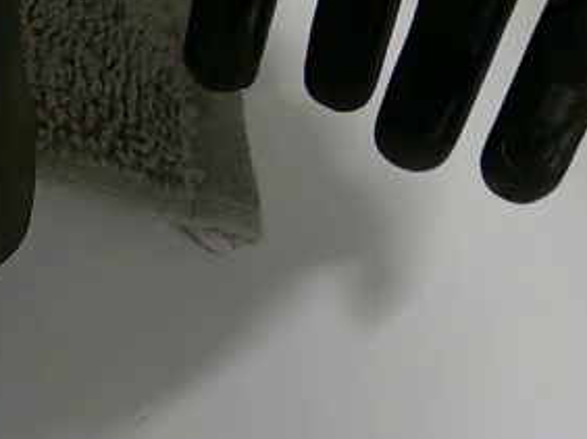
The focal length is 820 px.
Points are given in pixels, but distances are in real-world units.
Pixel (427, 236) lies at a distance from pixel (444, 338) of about 3.4cm.
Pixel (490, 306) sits 23.5cm from the camera.
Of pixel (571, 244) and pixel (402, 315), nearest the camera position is pixel (402, 315).
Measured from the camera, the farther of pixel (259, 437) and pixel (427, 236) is pixel (427, 236).
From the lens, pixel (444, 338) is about 21.0cm away.
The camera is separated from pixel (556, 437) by 21.9cm.
